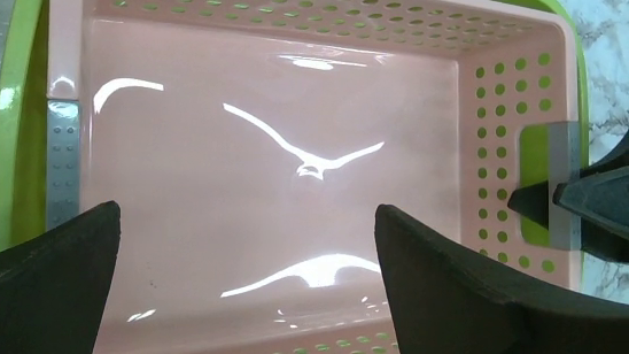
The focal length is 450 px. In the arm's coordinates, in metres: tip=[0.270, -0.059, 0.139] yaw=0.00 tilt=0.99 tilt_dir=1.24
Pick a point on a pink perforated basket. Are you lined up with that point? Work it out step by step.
Pink perforated basket: pixel (254, 99)
Spot straight below the gripper: (161, 197)
Gap right in the image ≈ 0.057 m
Gap up in the image ≈ 0.060 m
Image right, in the arm's axes = (cos(yaw), sin(yaw)) = (cos(0.00), sin(0.00)) = (1.000, 0.000)
Image up, in the arm's axes = (-sin(yaw), cos(yaw)) = (0.000, 1.000)
Move = gap right * image right + gap up * image up = 0.057 * (1.000, 0.000) + 0.060 * (0.000, 1.000) = (0.057, 0.060) m
Target = tip + move = (0.270, -0.059) + (0.057, 0.060) = (0.327, 0.001) m
Length of the move = sqrt(0.057^2 + 0.060^2) = 0.083 m
Lined up (within 0.02 m)? 0.083 >= 0.02, so no
